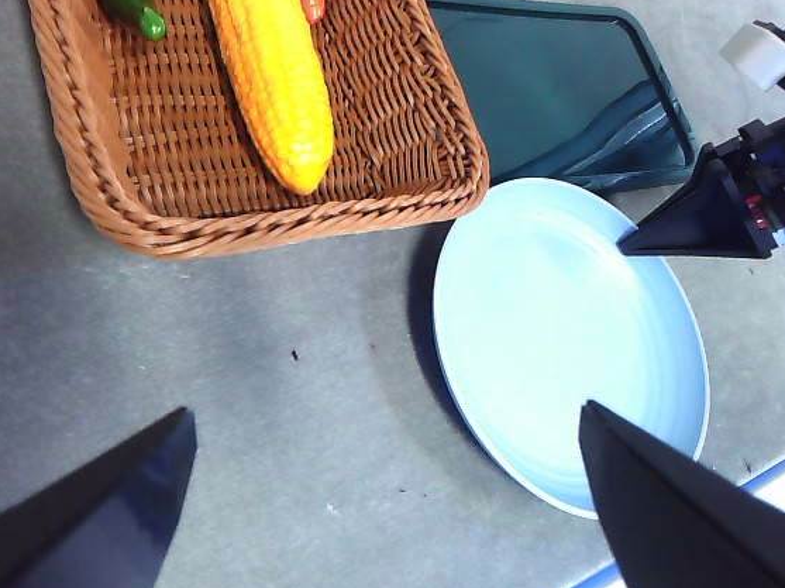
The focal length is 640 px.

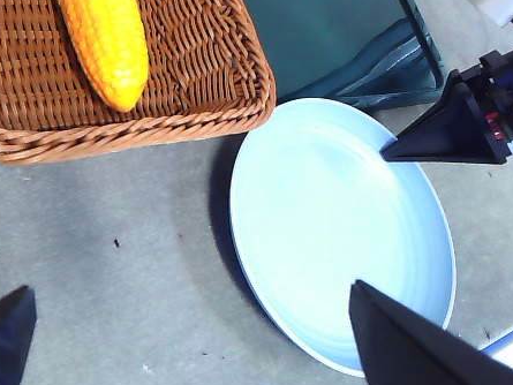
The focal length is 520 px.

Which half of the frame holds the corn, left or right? left
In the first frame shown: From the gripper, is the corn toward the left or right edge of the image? left
